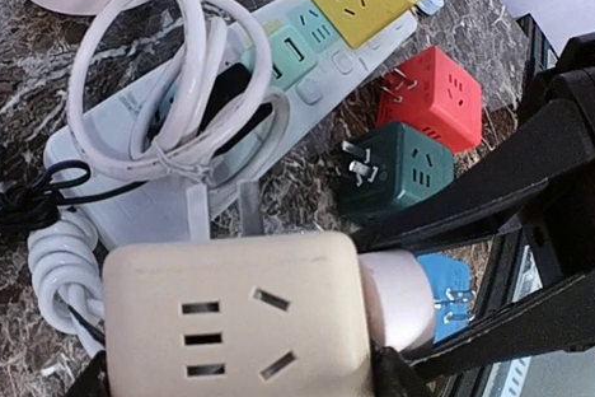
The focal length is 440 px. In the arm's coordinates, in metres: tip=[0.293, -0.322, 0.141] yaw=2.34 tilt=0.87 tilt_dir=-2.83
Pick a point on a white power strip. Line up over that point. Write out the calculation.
White power strip: pixel (318, 69)
Going straight down, the gripper lands at: (257, 375)
Offset right in the image ≈ 0.096 m
Offset up in the image ≈ 0.151 m
Image right, in the arm's axes = (cos(yaw), sin(yaw)) = (cos(2.34), sin(2.34)) = (-0.696, 0.718)
Image up, in the arm's axes = (-sin(yaw), cos(yaw)) = (-0.718, -0.696)
Move = offset right * image right + offset up * image up = 0.096 * (-0.696, 0.718) + 0.151 * (-0.718, -0.696) = (-0.175, -0.036) m
Target = tip + move = (0.293, -0.322) + (-0.175, -0.036) = (0.118, -0.358) m
Length of the move = sqrt((-0.175)^2 + (-0.036)^2) = 0.179 m
Lined up before the move (within 0.02 m)? 0.179 >= 0.02, so no
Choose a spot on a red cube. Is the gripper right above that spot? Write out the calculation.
Red cube: pixel (431, 94)
Going straight down, the gripper lands at: (257, 375)
Offset right in the image ≈ 0.177 m
Offset up in the image ≈ 0.144 m
Image right, in the arm's axes = (cos(yaw), sin(yaw)) = (cos(2.34), sin(2.34)) = (-0.696, 0.718)
Image up, in the arm's axes = (-sin(yaw), cos(yaw)) = (-0.718, -0.696)
Move = offset right * image right + offset up * image up = 0.177 * (-0.696, 0.718) + 0.144 * (-0.718, -0.696) = (-0.227, 0.027) m
Target = tip + move = (0.293, -0.322) + (-0.227, 0.027) = (0.066, -0.295) m
Length of the move = sqrt((-0.227)^2 + 0.027^2) = 0.229 m
Lined up (within 0.02 m)? 0.229 >= 0.02, so no
